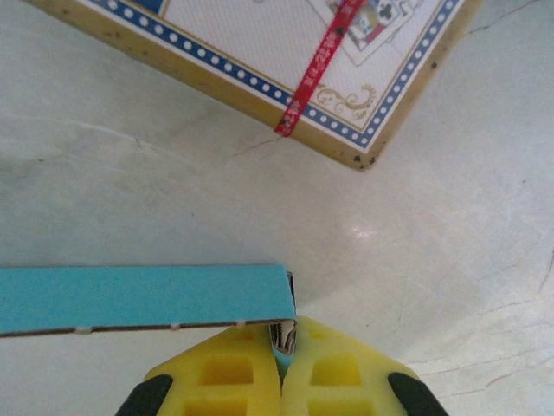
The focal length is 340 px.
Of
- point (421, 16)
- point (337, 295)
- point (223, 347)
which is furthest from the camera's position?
point (337, 295)

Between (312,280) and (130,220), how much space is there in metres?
0.05

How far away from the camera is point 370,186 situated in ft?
0.28

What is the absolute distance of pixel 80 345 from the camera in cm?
9.7

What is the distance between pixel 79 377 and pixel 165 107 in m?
0.09

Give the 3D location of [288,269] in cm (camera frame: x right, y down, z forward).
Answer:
(0.4, 1.7, 9.4)

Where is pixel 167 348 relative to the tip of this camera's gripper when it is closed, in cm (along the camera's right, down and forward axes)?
(-3.3, 0.7, 0.8)

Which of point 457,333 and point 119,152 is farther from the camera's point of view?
point 457,333

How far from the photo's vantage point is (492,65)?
7.7cm

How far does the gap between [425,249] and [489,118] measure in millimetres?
38

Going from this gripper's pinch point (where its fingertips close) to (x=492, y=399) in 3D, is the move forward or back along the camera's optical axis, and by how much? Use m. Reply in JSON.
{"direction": "forward", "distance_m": 0.043}

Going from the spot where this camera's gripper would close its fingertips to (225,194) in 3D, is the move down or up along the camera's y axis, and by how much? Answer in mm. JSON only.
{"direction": "up", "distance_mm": 39}

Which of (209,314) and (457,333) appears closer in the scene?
(209,314)

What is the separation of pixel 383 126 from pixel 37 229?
0.264 feet

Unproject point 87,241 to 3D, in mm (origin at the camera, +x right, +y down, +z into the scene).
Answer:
(-45, 8, 83)

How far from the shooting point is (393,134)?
0.06 m

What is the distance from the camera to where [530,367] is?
0.13 metres

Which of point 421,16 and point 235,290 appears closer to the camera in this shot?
point 421,16

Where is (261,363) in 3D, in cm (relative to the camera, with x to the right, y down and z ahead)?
(-0.2, 3.1, 6.8)

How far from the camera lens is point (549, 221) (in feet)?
0.33

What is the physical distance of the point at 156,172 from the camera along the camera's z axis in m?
0.08

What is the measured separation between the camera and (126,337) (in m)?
0.10

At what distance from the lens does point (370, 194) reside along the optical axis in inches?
3.44

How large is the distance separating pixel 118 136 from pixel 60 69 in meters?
0.02

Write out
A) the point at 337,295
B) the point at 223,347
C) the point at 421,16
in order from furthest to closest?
the point at 337,295 > the point at 223,347 > the point at 421,16

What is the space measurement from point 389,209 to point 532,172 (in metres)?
0.04

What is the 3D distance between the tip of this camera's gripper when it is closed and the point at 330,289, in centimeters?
2.0
